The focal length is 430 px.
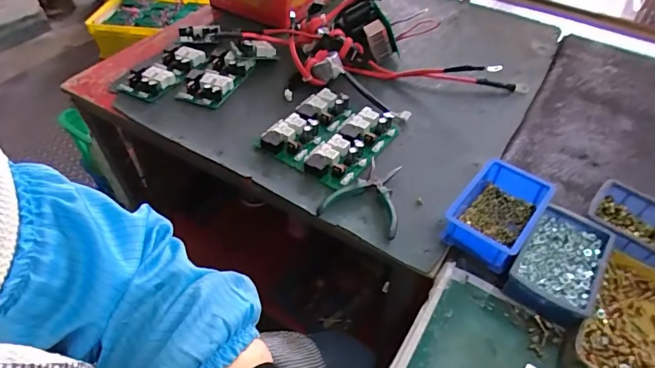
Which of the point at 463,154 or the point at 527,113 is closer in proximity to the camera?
the point at 463,154

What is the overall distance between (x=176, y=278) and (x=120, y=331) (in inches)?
1.68

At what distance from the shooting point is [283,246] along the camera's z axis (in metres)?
1.212

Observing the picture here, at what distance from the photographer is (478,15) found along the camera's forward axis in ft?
3.491

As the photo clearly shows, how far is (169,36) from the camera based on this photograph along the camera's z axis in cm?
92.0

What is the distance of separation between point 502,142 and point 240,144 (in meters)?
0.455

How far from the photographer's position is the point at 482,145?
2.449 feet

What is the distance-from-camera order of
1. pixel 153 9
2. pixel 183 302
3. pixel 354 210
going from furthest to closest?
pixel 153 9 → pixel 354 210 → pixel 183 302

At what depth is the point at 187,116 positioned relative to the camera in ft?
2.511

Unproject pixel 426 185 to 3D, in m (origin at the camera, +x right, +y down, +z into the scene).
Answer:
(0.155, 0.003, 0.668)

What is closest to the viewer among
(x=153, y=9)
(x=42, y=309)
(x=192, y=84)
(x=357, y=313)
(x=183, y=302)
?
(x=42, y=309)

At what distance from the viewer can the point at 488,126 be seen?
78.2 centimetres

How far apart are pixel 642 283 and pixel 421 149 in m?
0.357

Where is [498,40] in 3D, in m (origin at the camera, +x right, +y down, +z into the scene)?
(0.388, -0.326, 0.969)

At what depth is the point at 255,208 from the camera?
1.248 metres

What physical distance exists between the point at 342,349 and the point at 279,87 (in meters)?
0.495

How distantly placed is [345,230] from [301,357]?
0.178 metres

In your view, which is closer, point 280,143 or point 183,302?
point 183,302

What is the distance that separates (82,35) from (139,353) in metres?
2.402

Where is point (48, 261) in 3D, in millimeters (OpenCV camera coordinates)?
(-139, 39, 214)

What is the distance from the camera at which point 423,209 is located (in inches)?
25.19

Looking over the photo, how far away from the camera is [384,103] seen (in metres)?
0.796

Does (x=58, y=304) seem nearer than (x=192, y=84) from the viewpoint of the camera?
Yes
